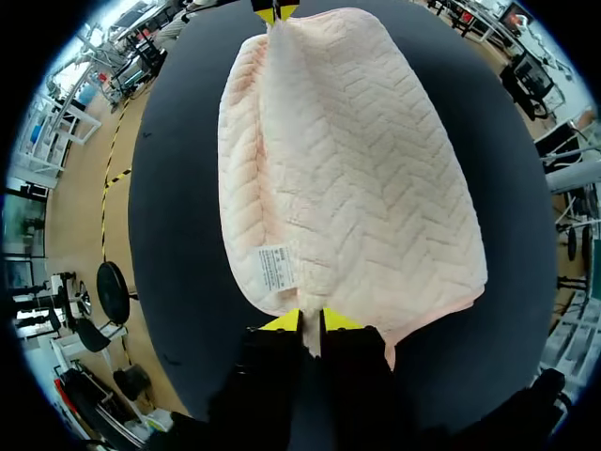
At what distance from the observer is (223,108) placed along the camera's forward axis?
0.13 metres

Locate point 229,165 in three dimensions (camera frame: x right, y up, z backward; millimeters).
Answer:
(-56, 48, -129)

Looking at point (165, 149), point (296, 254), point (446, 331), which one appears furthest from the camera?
point (165, 149)

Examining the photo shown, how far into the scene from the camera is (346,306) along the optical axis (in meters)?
0.12

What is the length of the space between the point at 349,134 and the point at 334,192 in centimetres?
4.7

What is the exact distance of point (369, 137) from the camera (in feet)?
0.43

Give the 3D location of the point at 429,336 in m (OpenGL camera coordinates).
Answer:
(0.113, -0.097, -0.141)

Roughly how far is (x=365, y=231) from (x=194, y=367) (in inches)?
8.09

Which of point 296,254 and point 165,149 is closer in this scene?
point 296,254

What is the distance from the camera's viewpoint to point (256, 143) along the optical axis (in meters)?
0.13

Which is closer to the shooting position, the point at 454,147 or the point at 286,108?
the point at 286,108

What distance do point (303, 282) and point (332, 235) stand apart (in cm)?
3.4

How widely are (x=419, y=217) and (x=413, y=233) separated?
0.01 m

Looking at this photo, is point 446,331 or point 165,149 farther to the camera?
point 165,149

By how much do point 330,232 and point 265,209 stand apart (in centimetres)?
4.4

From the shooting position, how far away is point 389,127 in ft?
0.43

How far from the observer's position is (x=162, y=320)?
0.482 ft

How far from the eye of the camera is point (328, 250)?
4.76 inches

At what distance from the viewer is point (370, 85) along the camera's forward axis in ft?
0.44

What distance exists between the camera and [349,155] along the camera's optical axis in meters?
0.13

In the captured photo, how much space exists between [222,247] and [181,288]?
59 millimetres

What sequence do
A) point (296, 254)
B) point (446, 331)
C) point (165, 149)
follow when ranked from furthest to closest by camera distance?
point (165, 149) > point (446, 331) > point (296, 254)

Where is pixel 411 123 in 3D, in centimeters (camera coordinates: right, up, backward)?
(8.7, 9.2, -13.3)
